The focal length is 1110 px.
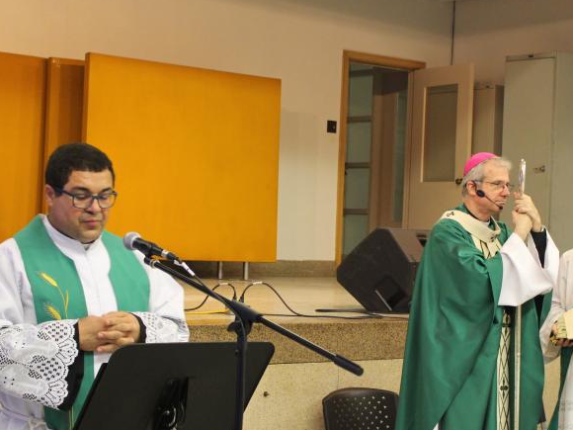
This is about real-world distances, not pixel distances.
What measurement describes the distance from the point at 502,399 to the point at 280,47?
5.95 meters

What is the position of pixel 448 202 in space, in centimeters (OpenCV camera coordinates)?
(152, -12, 1034)

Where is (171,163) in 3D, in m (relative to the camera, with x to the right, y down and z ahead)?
(-0.89, -0.40, 8.67)

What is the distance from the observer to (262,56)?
384 inches

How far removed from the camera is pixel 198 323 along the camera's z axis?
5.18 m

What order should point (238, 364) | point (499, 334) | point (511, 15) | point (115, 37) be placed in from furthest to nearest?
point (511, 15), point (115, 37), point (499, 334), point (238, 364)

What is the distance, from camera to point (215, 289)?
7.54 meters

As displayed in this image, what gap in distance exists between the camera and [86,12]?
8.79 metres

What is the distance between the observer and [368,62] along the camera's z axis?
10.5 m

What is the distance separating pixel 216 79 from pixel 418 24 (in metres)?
2.81

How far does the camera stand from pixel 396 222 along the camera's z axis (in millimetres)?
11254

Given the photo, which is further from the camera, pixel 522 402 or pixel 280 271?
pixel 280 271

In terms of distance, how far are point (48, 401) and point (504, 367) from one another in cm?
226

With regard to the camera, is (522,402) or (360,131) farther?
(360,131)

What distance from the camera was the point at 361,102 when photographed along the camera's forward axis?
11482 millimetres

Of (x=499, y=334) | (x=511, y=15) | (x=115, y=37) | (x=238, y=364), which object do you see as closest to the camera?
(x=238, y=364)

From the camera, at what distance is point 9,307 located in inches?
108

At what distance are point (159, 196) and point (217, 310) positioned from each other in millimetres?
2902

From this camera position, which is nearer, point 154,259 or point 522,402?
point 154,259

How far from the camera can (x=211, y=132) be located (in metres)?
8.85

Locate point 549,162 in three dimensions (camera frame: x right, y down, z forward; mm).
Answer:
(2252, -448, 9360)

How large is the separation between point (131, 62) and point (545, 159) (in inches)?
142

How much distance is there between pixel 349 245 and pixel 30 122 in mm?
4058
